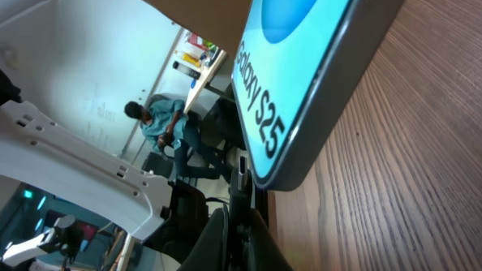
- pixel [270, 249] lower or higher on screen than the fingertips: Lower.
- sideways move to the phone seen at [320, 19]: 1.5 centimeters to the right.
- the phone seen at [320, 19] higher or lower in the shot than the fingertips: Higher.
